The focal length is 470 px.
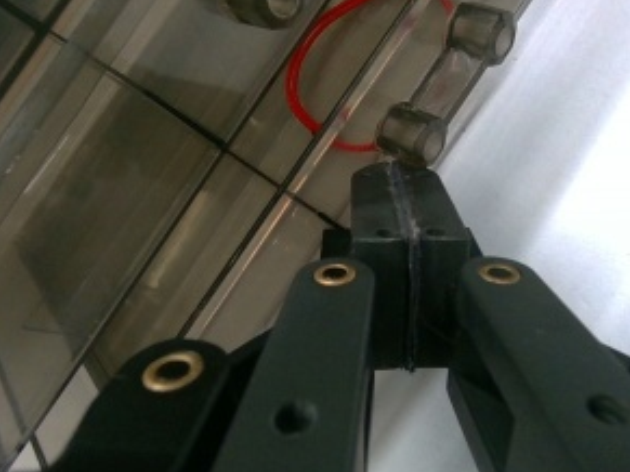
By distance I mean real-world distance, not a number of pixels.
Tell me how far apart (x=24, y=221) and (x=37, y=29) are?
0.028m

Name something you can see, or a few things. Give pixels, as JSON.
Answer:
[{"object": "clear handle knob", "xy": [412, 135]}]

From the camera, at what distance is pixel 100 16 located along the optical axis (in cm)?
7.0

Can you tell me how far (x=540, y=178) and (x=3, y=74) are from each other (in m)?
0.093

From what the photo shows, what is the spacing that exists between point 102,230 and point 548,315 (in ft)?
0.238

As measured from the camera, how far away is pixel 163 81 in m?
0.079

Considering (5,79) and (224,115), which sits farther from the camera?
(224,115)

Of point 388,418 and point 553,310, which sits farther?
point 388,418

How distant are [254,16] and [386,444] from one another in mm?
83

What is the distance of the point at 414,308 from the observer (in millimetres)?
79

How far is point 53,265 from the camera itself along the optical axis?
0.269ft

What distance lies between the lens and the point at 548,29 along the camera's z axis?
0.104m

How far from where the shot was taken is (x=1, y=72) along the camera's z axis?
6.6 centimetres

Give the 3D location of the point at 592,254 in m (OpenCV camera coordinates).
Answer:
(0.053, 0.004, 0.084)

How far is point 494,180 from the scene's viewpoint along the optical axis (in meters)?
0.099

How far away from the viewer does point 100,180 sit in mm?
80

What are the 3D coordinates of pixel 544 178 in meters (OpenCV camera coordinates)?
(0.048, -0.012, 0.093)
